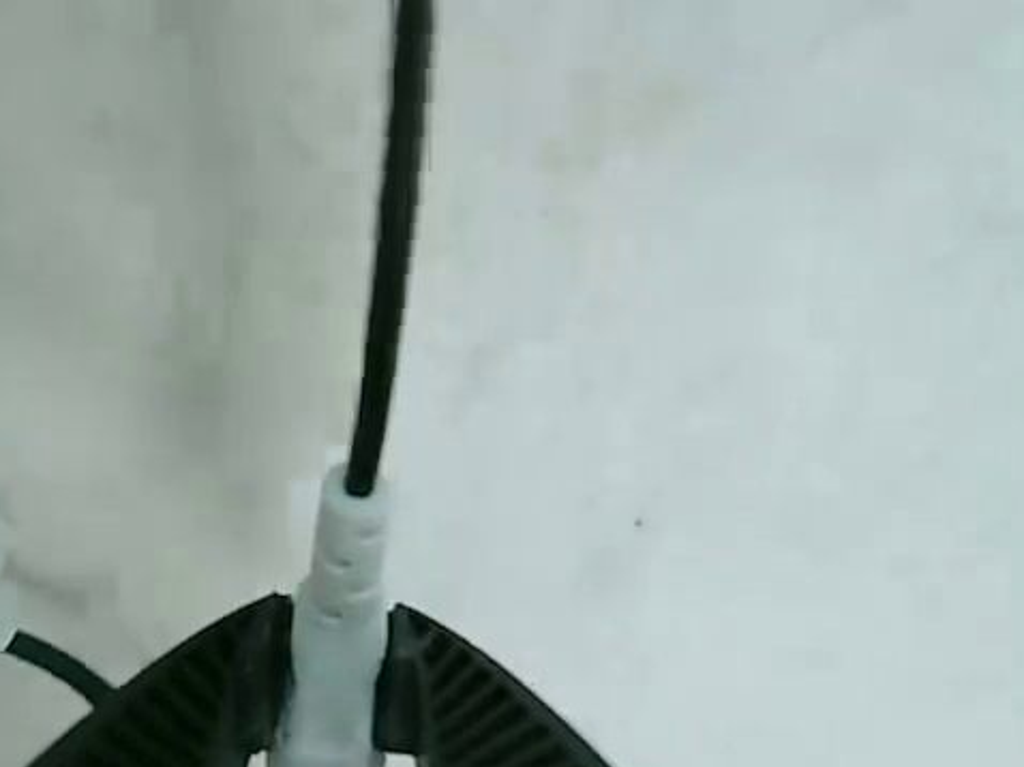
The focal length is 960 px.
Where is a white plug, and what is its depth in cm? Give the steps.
Location: (324, 759)
Edges: (291, 629), (386, 644)
Size in the image = sqrt((386 - 291)^2 + (644 - 629)^2) = 96 px
Physical size ≈ 1.3 cm
Depth = focal length * physical size / size in the image = 960 * 1.3 / 96 = 13.0 cm
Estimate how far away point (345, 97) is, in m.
0.10
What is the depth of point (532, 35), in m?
0.10
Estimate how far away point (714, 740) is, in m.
0.18
